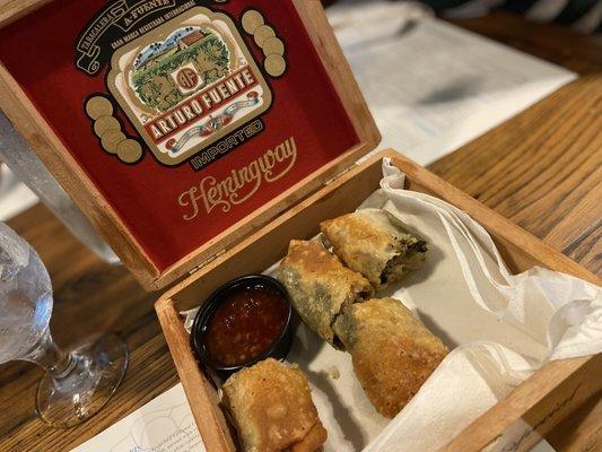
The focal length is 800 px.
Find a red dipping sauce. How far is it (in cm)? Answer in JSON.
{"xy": [245, 324], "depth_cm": 50.0}
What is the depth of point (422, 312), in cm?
49.3
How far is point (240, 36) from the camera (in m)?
0.492
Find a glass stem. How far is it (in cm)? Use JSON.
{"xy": [51, 357], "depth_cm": 53.9}
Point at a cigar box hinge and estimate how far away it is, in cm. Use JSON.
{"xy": [207, 261], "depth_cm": 51.8}
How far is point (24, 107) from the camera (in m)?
0.447
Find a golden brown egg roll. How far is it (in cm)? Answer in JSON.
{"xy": [389, 351], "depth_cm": 44.7}
